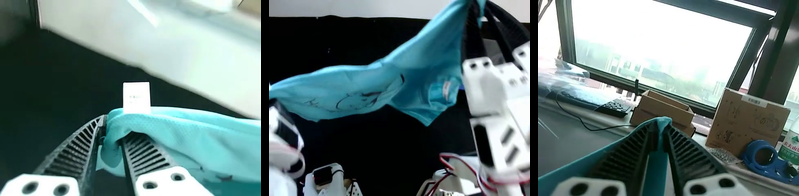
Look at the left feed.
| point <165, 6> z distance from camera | 0.506 meters |
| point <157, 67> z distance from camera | 0.626 meters |
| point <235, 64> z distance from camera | 0.551 meters |
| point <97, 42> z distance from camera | 0.636 meters |
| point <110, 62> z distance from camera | 0.570 meters |
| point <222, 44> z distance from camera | 0.531 meters |
